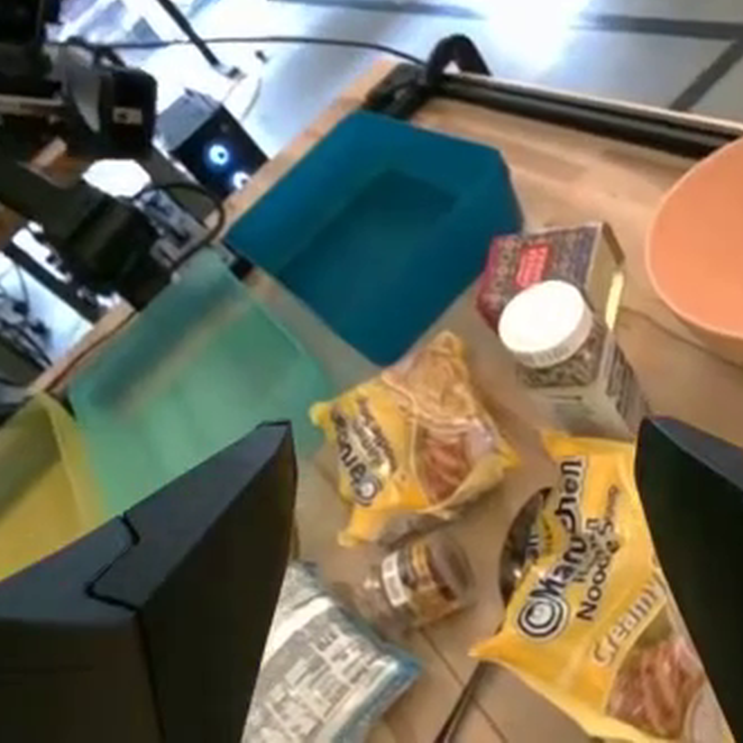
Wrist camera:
shift to point the fingers at the spoon (centimeters; count right and up as positive): [5, -18]
the small spice jar at (575, 369) lateral position vs fingertips (centimeters; use signs: + is right): 7
the packet at (425, 452) camera range (centimeters): 43
the small spice jar at (575, 369) depth along approach from the fingertips (centimeters): 23
